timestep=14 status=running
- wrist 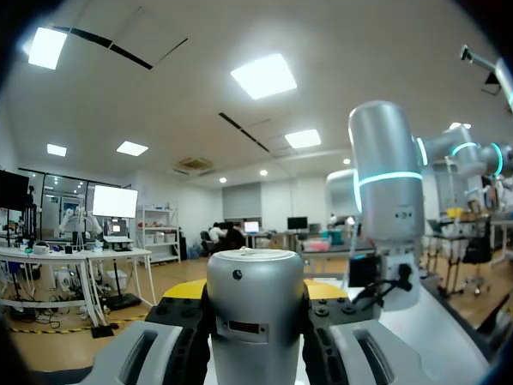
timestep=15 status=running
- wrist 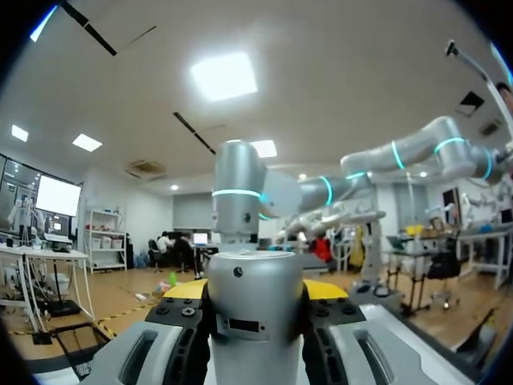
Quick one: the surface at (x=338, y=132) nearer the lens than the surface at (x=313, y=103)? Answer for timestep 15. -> No.
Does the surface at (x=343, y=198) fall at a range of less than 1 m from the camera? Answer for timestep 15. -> Yes.
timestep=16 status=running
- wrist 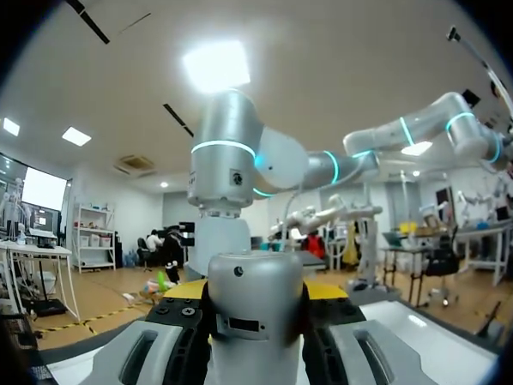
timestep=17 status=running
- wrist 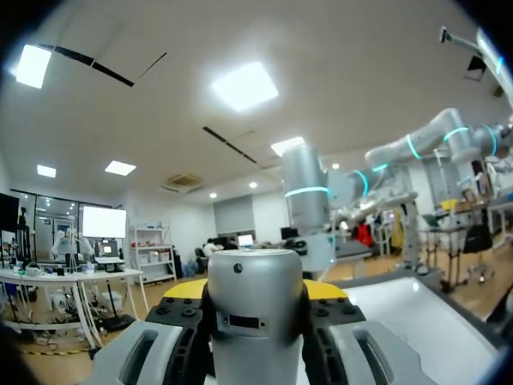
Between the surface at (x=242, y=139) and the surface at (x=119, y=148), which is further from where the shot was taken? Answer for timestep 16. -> The surface at (x=119, y=148).
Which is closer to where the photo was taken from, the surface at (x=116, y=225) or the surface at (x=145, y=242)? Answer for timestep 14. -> The surface at (x=116, y=225).
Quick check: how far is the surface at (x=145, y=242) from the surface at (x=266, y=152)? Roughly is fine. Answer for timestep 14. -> 3.7 m.
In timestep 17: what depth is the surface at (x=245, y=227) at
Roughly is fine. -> 5.7 m.
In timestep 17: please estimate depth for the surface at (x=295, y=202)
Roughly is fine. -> 0.4 m.
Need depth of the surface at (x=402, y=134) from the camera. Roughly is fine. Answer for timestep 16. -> 0.4 m.
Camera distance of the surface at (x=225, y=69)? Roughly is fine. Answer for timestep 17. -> 1.6 m.
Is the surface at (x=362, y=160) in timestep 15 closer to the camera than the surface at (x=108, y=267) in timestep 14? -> Yes.
